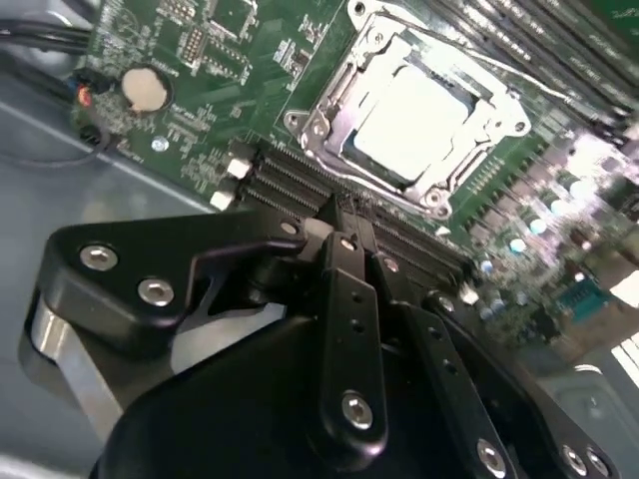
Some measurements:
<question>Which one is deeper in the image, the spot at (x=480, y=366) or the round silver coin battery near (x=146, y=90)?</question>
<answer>The round silver coin battery near (x=146, y=90)</answer>
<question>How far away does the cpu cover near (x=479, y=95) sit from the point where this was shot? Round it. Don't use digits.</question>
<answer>Eighteen centimetres</answer>
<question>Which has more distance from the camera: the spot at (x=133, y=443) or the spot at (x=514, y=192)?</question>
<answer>The spot at (x=514, y=192)</answer>
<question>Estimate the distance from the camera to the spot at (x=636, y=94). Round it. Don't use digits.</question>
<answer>Eighteen centimetres</answer>
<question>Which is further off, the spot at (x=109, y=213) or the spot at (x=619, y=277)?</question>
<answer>The spot at (x=619, y=277)</answer>
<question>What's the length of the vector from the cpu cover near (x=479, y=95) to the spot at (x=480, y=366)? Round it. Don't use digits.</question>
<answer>Thirteen centimetres</answer>
